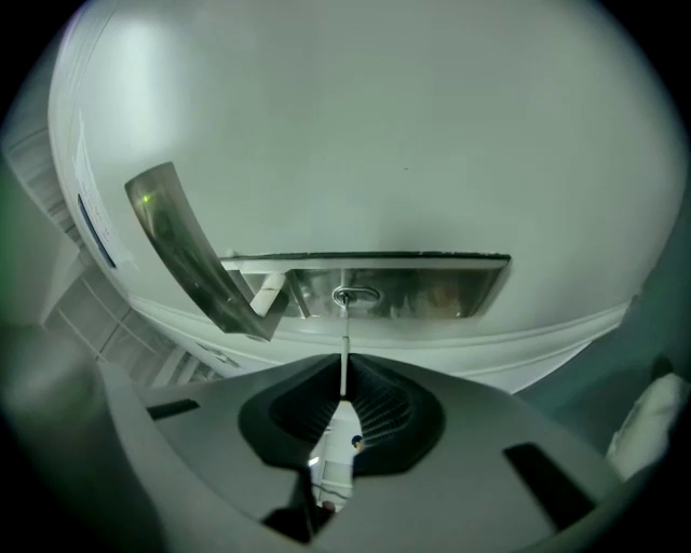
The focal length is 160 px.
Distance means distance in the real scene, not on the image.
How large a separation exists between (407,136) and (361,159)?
27 millimetres

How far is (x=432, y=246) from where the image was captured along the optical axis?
0.346 feet

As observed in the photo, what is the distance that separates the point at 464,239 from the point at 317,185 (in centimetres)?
10.3

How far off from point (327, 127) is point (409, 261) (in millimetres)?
96

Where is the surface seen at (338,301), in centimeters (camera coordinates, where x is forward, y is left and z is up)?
(13.8, 0.8, -2.4)

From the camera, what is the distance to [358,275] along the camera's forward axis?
11.8 cm

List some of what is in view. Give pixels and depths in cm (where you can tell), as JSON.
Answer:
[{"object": "key", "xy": [343, 362]}, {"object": "keyhole", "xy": [356, 296], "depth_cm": 13.2}]

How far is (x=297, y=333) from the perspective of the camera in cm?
21.6

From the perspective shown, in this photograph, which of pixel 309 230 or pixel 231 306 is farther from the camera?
pixel 309 230

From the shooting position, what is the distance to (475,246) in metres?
0.10

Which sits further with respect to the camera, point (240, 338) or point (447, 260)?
point (240, 338)

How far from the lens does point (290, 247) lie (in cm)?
12.2

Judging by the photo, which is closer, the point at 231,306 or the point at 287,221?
the point at 231,306

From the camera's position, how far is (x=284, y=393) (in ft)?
0.18

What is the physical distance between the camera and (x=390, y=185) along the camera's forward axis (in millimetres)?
84

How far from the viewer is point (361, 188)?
88 mm

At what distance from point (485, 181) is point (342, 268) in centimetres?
10.7

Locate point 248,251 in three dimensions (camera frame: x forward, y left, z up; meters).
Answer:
(0.128, 0.086, 0.020)
